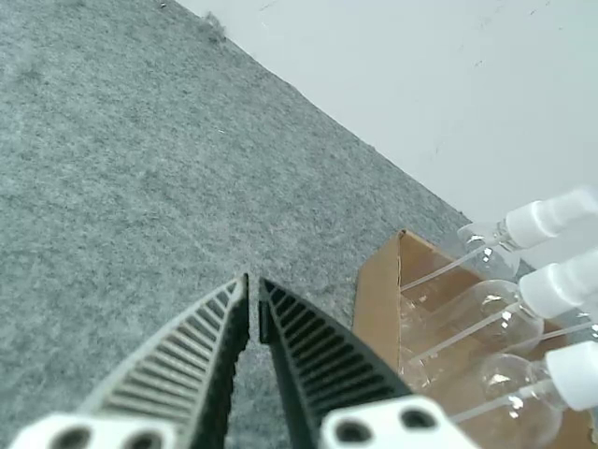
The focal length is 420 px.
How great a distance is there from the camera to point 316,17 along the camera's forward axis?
19.10 inches

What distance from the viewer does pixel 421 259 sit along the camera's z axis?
318 mm

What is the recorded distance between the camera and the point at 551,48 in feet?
1.404

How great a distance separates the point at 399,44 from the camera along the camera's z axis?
47.3 cm

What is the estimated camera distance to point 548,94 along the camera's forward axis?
453mm

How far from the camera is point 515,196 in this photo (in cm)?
54.0

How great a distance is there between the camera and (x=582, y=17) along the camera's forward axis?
40.5cm

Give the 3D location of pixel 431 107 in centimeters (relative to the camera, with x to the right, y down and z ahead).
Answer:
(15.9, -14.3, 50.3)

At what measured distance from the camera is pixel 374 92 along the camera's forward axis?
51.3 cm

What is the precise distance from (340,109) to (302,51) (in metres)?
0.084

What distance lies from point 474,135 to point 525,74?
83 millimetres

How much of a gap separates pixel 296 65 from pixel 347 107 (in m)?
0.080

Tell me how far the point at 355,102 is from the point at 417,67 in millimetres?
83

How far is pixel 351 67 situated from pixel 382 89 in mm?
45

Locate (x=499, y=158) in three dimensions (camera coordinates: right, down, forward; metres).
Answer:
(0.245, -0.084, 0.513)

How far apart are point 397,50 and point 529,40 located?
0.434 ft

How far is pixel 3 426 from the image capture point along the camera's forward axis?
0.590 ft

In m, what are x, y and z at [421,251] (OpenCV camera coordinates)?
(0.093, 0.017, 0.316)
